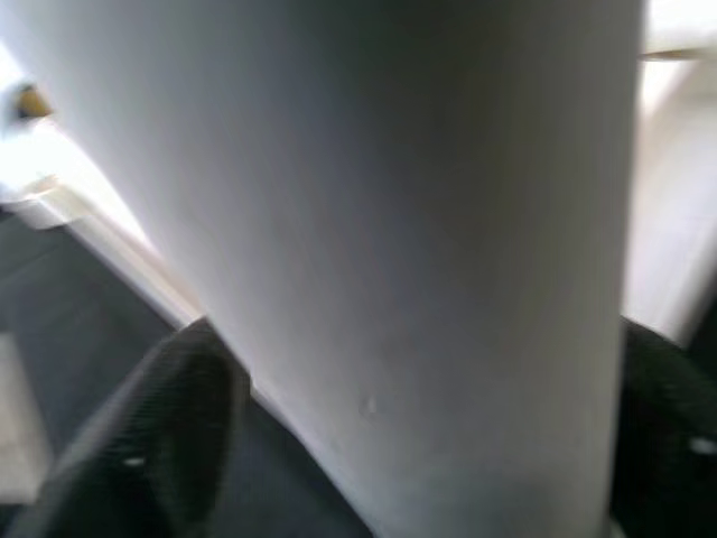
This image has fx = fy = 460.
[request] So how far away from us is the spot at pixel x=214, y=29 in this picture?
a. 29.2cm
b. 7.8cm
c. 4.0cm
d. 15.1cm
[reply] c.
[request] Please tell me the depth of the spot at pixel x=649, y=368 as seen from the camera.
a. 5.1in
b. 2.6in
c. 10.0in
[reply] b.
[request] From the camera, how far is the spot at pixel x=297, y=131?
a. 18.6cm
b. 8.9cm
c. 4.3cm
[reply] c.
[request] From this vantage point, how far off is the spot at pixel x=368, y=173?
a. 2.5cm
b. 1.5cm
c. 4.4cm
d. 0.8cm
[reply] c.
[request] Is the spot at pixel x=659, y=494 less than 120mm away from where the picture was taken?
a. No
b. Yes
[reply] b.
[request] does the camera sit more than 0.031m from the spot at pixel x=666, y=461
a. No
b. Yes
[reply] b.
